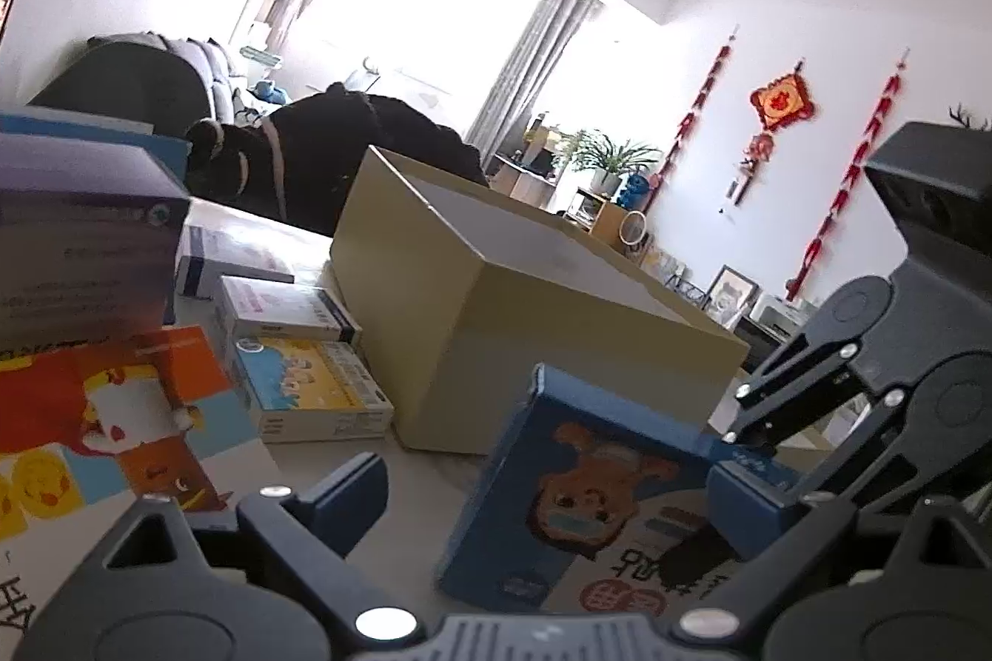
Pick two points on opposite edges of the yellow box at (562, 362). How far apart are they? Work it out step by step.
Physical size ≈ 32.7 cm
Endpoints: (334, 272), (706, 420)
Apparent size = √((706 - 334)² + (420 - 272)²) = 400 px
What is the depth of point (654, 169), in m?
3.615
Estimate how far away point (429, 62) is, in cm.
434.3
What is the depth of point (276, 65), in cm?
331.1
